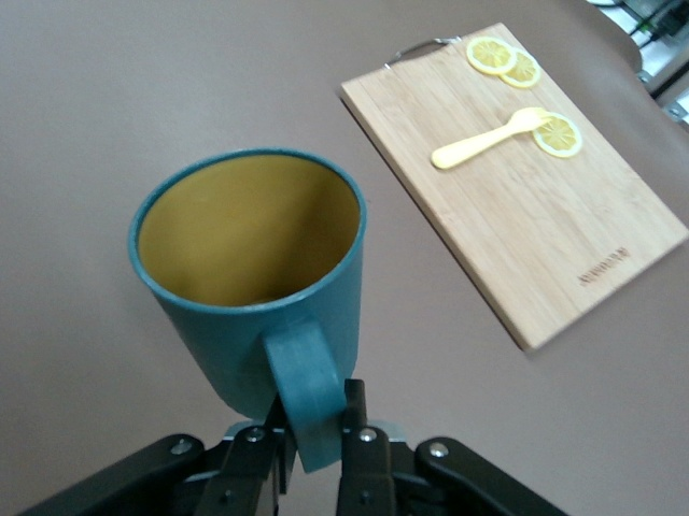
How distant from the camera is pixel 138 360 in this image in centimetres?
33.3

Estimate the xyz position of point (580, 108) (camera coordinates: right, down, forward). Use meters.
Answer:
(0.277, -0.184, 0.492)

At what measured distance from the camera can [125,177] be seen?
38.9cm

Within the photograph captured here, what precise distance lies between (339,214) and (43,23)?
48.1cm

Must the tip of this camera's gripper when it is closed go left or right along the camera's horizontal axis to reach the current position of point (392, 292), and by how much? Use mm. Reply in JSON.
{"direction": "right", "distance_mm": 51}

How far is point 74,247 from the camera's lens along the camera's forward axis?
35.9 cm

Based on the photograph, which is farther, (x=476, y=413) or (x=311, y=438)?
(x=476, y=413)

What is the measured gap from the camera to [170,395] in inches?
12.91

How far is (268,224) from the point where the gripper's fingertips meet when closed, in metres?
0.09

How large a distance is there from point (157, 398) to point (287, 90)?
0.33 m

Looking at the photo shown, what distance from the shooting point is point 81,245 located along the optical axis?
14.19 inches

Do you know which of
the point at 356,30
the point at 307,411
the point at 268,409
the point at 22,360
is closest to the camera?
the point at 307,411

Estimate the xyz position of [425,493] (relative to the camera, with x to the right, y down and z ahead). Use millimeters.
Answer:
(20, 60, 107)

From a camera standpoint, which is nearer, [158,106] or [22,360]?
[22,360]

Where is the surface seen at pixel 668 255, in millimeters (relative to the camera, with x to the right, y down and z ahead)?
(338, -8, 437)

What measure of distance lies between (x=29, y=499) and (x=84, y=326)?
4.85 inches

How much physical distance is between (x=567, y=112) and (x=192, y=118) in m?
0.42

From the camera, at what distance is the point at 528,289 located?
389 millimetres

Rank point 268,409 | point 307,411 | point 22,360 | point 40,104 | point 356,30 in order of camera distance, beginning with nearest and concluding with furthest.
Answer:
1. point 307,411
2. point 268,409
3. point 22,360
4. point 40,104
5. point 356,30

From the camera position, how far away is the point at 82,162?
389 mm

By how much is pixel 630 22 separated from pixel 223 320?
2.433ft

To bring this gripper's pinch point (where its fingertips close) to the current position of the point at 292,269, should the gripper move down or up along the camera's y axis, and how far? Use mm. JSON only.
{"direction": "up", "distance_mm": 59}

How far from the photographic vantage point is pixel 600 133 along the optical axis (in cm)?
47.3

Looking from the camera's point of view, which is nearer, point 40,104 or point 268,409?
point 268,409

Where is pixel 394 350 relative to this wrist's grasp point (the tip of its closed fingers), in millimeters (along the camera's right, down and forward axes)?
(51, 15, 202)

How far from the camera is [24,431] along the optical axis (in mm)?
305

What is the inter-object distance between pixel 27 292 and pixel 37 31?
0.952ft
